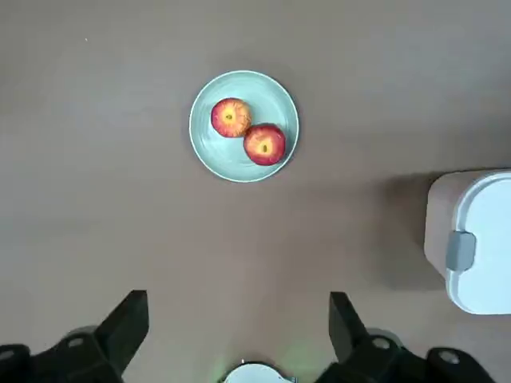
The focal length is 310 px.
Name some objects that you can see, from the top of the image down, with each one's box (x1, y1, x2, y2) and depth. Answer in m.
- light blue plate: [189, 70, 299, 183], 0.564 m
- red apple: [211, 98, 252, 137], 0.517 m
- red apple: [244, 123, 286, 166], 0.525 m
- white plastic container: [424, 170, 511, 314], 0.466 m

